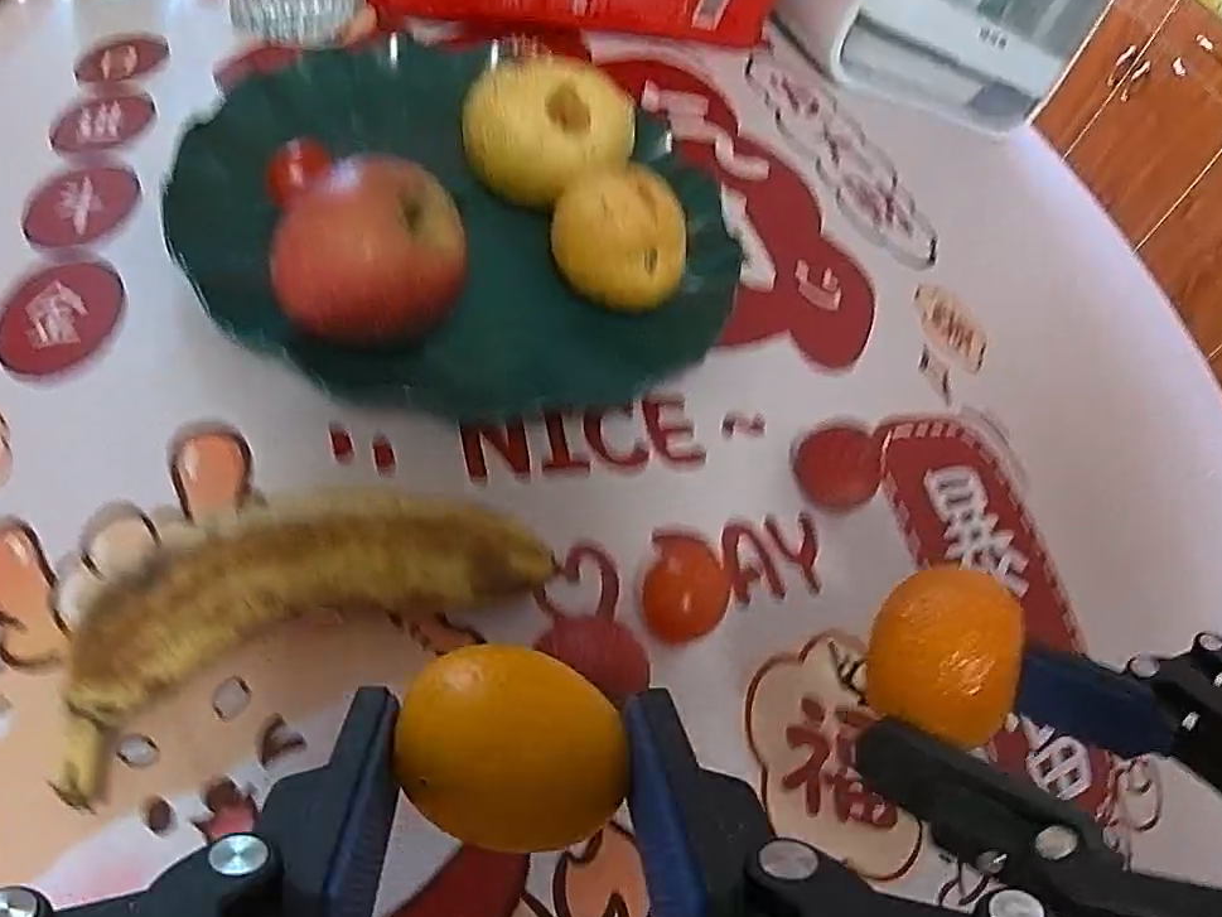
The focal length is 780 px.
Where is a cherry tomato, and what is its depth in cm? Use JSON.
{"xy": [682, 593], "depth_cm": 23.2}
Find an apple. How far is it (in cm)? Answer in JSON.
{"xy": [367, 262], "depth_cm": 22.6}
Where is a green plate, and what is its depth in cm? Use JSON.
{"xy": [521, 342], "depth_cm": 28.4}
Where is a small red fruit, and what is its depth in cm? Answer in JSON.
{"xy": [836, 462], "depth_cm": 26.9}
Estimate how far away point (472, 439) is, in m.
0.267
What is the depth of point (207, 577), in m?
0.190
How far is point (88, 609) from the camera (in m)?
0.182
